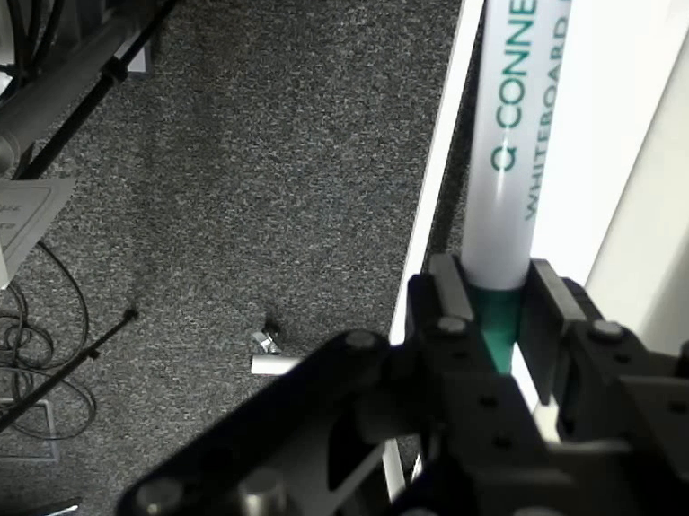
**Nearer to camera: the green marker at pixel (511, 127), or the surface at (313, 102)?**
The closer one is the green marker at pixel (511, 127).

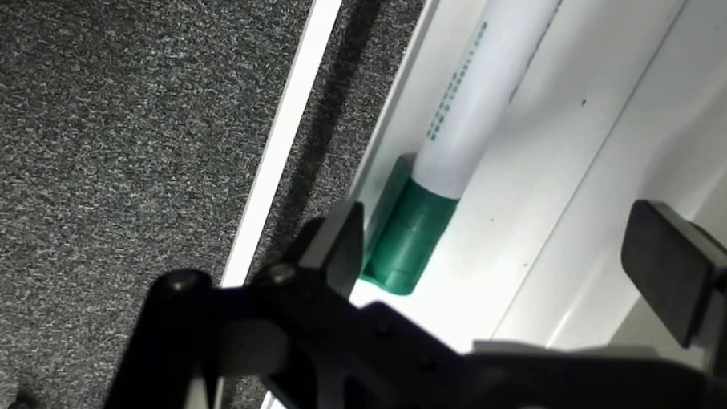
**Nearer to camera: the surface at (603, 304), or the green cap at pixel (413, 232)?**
The closer one is the green cap at pixel (413, 232).

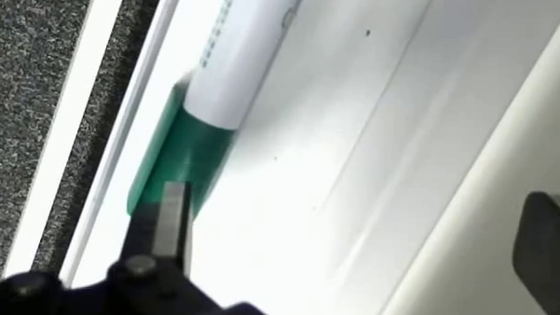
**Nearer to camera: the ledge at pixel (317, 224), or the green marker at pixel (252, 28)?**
The closer one is the green marker.

